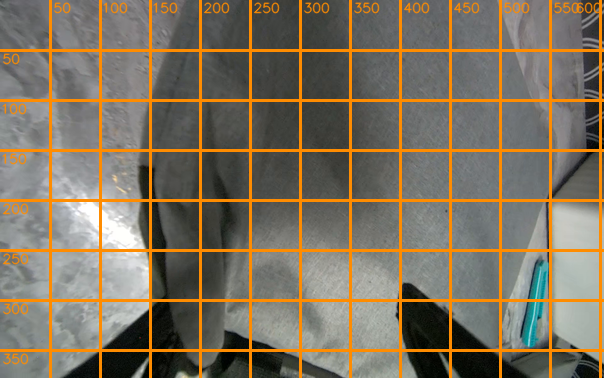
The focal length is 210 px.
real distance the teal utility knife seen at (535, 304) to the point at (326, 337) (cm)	42
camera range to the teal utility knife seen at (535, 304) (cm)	34
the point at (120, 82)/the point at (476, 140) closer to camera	point at (120, 82)
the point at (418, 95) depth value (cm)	14
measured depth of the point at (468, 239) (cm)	18
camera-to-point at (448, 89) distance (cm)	15
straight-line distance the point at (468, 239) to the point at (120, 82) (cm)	27
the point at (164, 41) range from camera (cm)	11
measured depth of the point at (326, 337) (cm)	15
